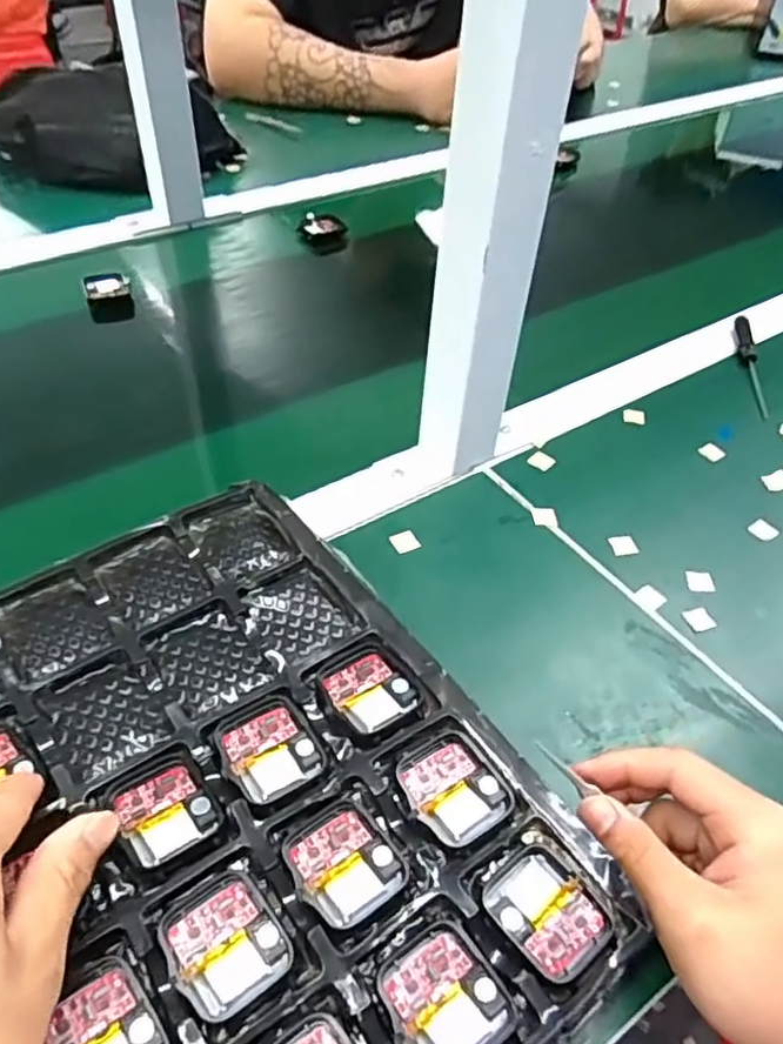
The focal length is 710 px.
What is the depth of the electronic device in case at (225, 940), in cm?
24.9
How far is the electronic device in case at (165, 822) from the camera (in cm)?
27.8
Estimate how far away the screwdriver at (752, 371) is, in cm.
60.1
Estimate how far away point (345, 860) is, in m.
0.265
